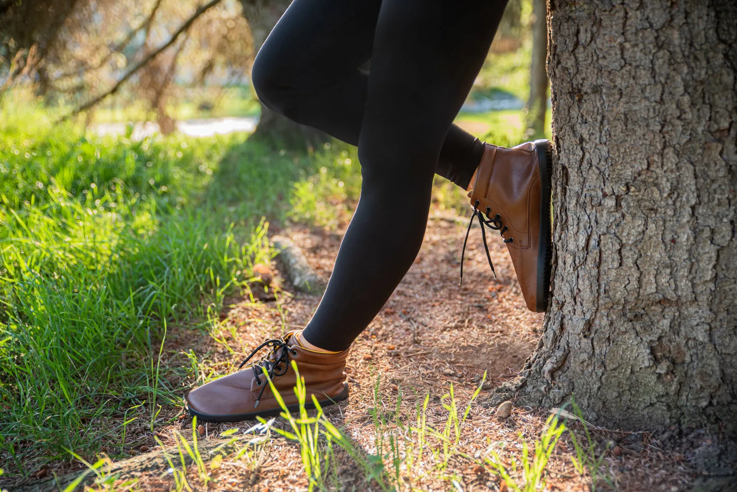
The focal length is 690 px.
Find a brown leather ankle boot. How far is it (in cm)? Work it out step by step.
Pixel: (518, 212)
Opposite edges: (505, 147), (533, 309)
Size in the image = sqrt((533 - 505)**2 + (309 - 147)**2) = 164 px
Physical size ~ 25.9 cm
Distance from the camera = focal length * physical size / size in the image = 690 * 25.9 / 164 = 109.0 cm
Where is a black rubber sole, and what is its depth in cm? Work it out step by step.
Pixel: (544, 225)
Opposite edges: (542, 312), (545, 141)
Size in the image = sqrt((545 - 542)**2 + (312 - 141)**2) = 171 px
Physical size ~ 26.6 cm
Distance from the camera = focal length * physical size / size in the image = 690 * 26.6 / 171 = 107.3 cm
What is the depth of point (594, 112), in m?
0.950
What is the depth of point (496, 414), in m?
1.043
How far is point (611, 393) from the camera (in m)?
0.987
